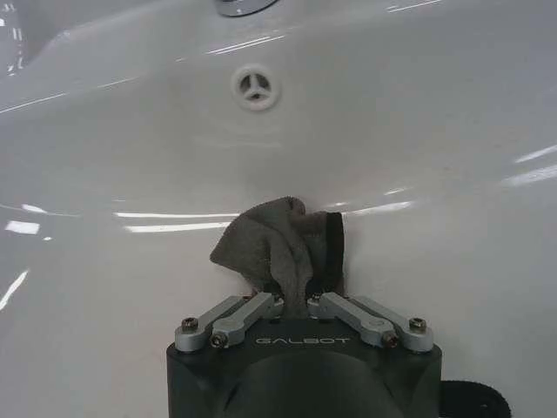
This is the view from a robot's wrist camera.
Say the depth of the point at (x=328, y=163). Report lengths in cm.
21.5 cm

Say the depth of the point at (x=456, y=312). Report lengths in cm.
18.7 cm

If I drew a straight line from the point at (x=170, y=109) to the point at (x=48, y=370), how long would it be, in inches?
8.0 in

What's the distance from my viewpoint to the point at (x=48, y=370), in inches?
9.5 in

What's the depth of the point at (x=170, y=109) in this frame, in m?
0.208 m

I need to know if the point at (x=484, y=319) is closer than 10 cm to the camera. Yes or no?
no

